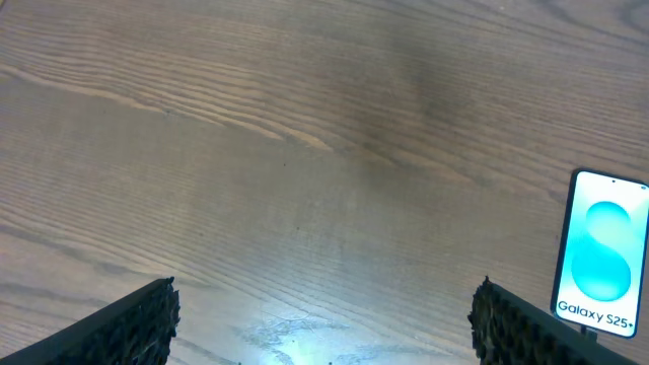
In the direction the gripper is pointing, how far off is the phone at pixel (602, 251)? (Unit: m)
0.197
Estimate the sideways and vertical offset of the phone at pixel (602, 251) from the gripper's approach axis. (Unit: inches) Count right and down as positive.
(+11.1, +5.4)
